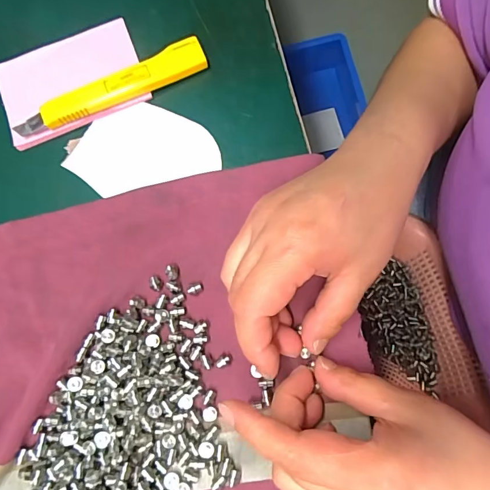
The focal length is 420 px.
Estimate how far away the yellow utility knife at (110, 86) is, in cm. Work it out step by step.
Edge pixels: (15, 132), (203, 50)
True size parallel to the image plane ≈ 13.4 cm
Apparent size = √((203 − 15)² + (132 − 50)²) = 205 px
Distance = focal length × true size ÷ apparent size = 420 × 13.4 ÷ 205 = 27.5 cm
